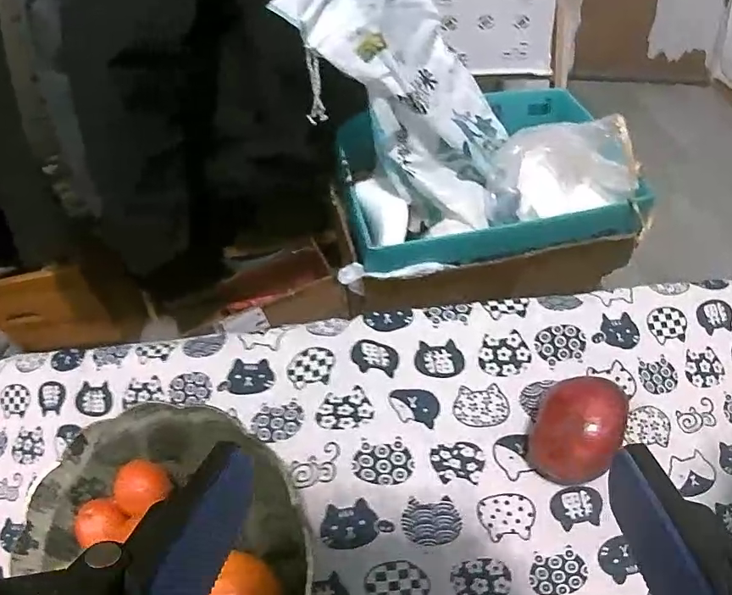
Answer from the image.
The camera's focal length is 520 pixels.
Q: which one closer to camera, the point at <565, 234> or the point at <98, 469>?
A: The point at <98, 469>.
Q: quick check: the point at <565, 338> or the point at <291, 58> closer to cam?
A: The point at <565, 338>.
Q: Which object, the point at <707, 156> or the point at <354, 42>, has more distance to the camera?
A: The point at <707, 156>.
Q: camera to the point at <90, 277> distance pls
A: 78.7 centimetres.
